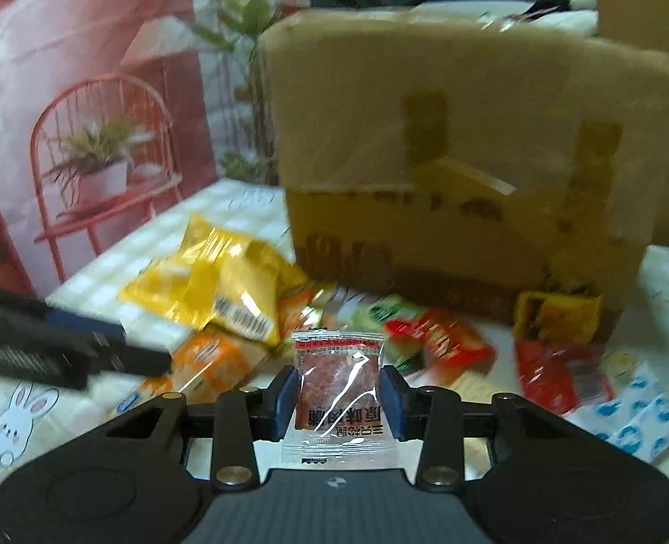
Q: i need the depth for pixel (447, 356)
[inches] No need to be exact. Answer in a sentence.
A: The estimated depth of pixel (447, 356) from the camera is 8 inches.
Q: Distance to pixel (485, 5) exceeds distance to pixel (547, 259) by how much (inches)? No need to be exact. Answer in a sentence.
A: Measured from the camera, pixel (485, 5) sits behind pixel (547, 259) by 28 inches.
Q: How far off is pixel (271, 182) from whoever took this picture (inches)? No need to be exact. Answer in a sentence.
A: Pixel (271, 182) is at a depth of 45 inches.
Q: How far is pixel (296, 82) from me, looking through this camera (inches)? No need to be exact. Answer in a sentence.
A: From the viewpoint of this photo, pixel (296, 82) is 9 inches away.
Q: What is the distance between the camera and pixel (127, 185) (inches)? No need to be exact. Answer in a sentence.
A: The depth at pixel (127, 185) is 33 inches.
